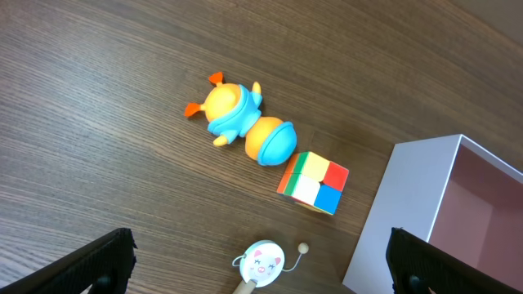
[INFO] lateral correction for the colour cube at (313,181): Right.
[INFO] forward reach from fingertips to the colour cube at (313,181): 15.2 centimeters.
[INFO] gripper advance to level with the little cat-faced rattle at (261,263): 12.2 centimeters.
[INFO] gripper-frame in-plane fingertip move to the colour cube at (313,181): Right 5.1 centimeters and down 7.5 centimeters.
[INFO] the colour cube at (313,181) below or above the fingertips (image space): Above.
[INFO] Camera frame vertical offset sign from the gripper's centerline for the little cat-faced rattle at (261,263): Down.
